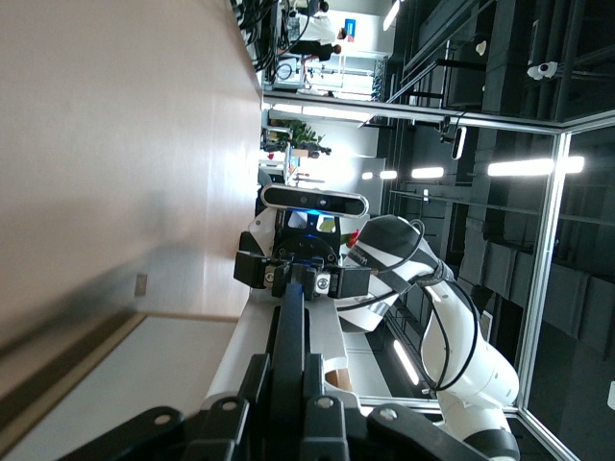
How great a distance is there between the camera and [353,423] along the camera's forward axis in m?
0.115

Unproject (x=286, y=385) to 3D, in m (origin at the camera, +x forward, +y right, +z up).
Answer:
(0.142, -0.009, -0.058)

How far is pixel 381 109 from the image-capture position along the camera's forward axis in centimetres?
133.4

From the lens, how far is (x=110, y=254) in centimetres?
31.8

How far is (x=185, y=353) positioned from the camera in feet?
1.011

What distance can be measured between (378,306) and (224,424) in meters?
0.435

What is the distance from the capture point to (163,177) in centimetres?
43.3

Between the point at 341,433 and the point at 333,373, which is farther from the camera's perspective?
the point at 333,373

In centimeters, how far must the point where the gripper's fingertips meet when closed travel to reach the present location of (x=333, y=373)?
9.2

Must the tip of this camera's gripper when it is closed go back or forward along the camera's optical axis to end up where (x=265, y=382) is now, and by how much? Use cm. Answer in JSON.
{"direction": "back", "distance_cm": 2.0}

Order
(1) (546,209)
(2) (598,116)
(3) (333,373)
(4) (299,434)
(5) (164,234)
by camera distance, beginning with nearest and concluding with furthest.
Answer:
(4) (299,434) < (3) (333,373) < (5) (164,234) < (2) (598,116) < (1) (546,209)

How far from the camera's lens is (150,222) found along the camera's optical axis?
403 mm

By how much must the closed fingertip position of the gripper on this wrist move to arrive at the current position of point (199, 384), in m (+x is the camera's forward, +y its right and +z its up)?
(0.104, -0.070, -0.046)

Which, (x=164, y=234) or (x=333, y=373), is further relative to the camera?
(x=164, y=234)

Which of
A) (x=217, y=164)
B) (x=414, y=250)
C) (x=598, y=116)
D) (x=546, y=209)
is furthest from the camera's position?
(x=546, y=209)

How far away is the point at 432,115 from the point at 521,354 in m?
1.035

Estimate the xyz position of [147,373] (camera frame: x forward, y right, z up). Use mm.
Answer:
(278, -122, -104)

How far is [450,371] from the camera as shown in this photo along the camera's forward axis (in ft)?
1.941

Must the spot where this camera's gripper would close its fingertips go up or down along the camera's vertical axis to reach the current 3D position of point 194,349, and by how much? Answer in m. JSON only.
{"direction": "down", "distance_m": 0.036}

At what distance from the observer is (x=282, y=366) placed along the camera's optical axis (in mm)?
153

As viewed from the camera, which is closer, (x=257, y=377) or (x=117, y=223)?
(x=257, y=377)

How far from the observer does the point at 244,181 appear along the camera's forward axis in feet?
3.608

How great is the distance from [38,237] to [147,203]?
0.167 m

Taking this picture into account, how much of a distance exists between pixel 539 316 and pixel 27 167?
1718 millimetres

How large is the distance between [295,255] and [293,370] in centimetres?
21.8

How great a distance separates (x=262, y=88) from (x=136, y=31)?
1.021 m

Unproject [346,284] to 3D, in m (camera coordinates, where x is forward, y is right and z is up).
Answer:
(0.314, 0.030, -0.042)
